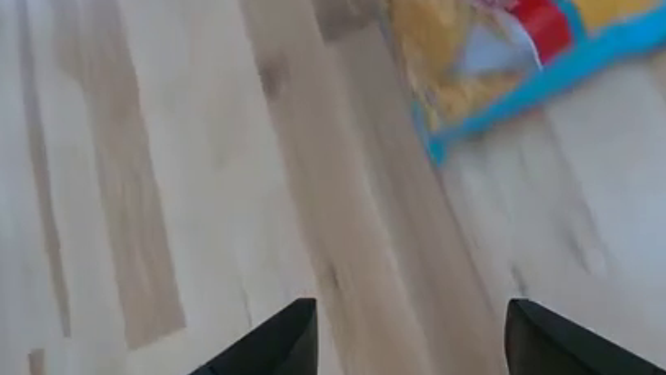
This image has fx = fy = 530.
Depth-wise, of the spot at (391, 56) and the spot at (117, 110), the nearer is the spot at (391, 56).
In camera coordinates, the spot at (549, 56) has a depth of 0.22 meters.
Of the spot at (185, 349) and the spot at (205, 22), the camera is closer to the spot at (185, 349).
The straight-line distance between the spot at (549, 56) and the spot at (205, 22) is 0.21 meters.
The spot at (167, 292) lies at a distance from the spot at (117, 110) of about 0.13 meters.
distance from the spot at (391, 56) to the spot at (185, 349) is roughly 0.20 meters
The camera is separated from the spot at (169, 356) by 0.30 meters.
